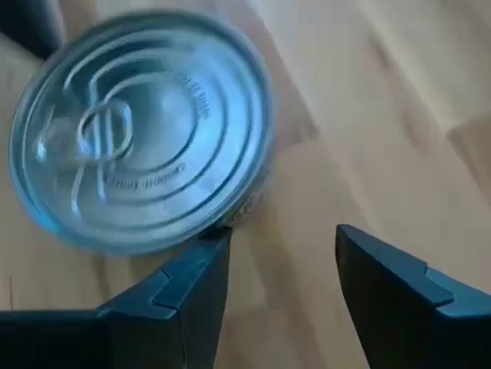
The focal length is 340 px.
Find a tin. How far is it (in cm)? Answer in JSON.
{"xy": [145, 127], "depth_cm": 11.2}
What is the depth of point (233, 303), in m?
0.12
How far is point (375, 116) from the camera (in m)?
0.14
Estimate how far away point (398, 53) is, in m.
0.15
